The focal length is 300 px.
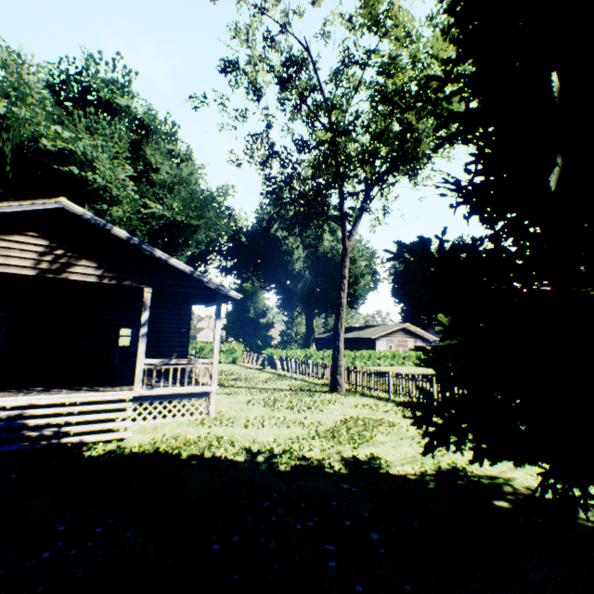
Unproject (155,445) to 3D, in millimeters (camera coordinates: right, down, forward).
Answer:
(-3732, 3928, 7832)

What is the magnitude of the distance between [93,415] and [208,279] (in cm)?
526

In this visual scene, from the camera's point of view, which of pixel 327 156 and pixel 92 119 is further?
pixel 92 119

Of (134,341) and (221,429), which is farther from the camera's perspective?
(134,341)

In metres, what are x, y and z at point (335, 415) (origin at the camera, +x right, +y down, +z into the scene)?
(1.52, 4.66, 11.70)

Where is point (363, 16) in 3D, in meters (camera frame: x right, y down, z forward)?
(2.84, -12.02, 12.72)

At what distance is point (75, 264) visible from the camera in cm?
912

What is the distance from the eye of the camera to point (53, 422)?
774 cm

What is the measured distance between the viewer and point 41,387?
1019 cm

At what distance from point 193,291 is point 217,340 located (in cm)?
201

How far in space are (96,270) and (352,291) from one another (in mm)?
33789

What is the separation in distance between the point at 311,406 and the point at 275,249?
32125mm

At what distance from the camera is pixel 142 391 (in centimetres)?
968

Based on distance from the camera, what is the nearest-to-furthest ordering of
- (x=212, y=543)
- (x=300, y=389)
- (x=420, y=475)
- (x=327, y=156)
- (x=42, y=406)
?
1. (x=212, y=543)
2. (x=420, y=475)
3. (x=42, y=406)
4. (x=327, y=156)
5. (x=300, y=389)

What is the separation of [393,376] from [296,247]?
28424 mm

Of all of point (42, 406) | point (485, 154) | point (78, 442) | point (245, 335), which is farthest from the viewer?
point (245, 335)

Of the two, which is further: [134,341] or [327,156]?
[134,341]

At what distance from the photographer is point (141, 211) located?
2877 cm

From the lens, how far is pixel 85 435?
7.92m

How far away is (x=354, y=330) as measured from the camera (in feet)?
166

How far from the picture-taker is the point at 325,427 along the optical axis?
10.0m

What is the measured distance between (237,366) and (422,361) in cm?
2824

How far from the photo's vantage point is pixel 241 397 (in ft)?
47.8
